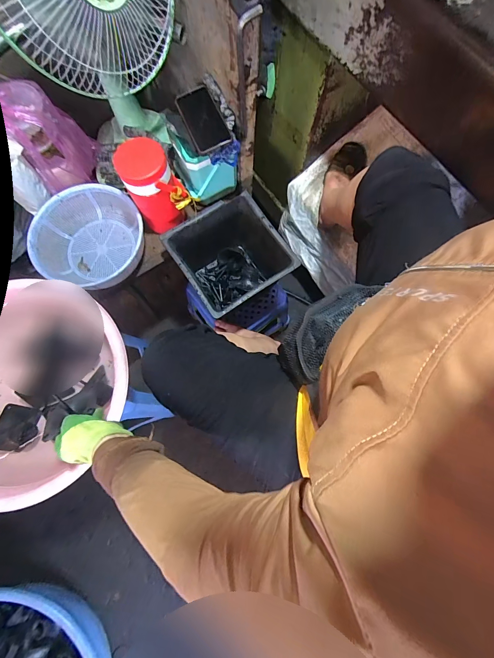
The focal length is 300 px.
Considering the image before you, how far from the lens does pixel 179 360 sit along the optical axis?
47.2cm

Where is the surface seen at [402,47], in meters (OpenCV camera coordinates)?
(0.258, -0.466, 0.500)

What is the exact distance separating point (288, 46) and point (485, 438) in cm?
95.1

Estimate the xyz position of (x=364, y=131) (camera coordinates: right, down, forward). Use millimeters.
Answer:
(353, -593, 908)

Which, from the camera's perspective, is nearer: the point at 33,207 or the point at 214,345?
the point at 214,345

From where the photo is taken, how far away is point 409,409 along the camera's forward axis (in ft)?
0.493

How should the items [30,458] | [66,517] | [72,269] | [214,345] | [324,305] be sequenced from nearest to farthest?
[324,305], [214,345], [30,458], [72,269], [66,517]

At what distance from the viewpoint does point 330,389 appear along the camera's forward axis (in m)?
0.232

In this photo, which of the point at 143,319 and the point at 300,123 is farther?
the point at 143,319

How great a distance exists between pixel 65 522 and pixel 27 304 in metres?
0.862

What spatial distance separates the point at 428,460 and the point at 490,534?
0.100ft

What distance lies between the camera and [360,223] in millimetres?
505

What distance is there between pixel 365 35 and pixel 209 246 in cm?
60.2

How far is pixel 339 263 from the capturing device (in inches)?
36.62

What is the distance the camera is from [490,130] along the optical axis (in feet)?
1.469

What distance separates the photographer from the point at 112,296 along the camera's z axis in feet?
3.582

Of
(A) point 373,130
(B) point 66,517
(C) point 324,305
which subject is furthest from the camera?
(B) point 66,517

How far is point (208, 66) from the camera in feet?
2.210

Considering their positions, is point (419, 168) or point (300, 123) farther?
point (300, 123)

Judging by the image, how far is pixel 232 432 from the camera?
443 millimetres

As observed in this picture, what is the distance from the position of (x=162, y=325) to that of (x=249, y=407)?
0.830 metres

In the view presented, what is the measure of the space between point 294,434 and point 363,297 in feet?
0.717

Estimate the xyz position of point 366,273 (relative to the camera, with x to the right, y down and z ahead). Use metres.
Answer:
(0.212, -0.100, 0.537)
